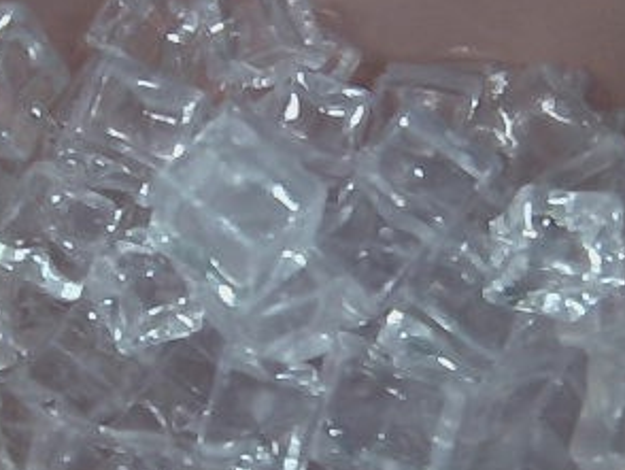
Operator: What's the minimum gripper opening that fits around the ice at (560, 254)?
Robot: Measured across, the ice at (560, 254) comes to 24 mm.
